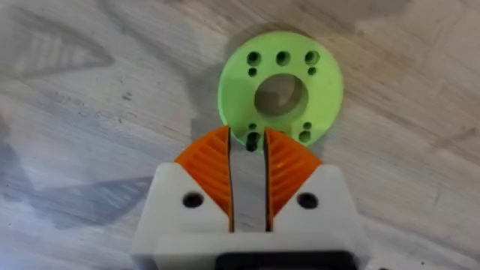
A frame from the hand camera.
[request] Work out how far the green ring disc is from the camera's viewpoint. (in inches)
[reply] 7.1
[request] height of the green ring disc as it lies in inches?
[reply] 0.8
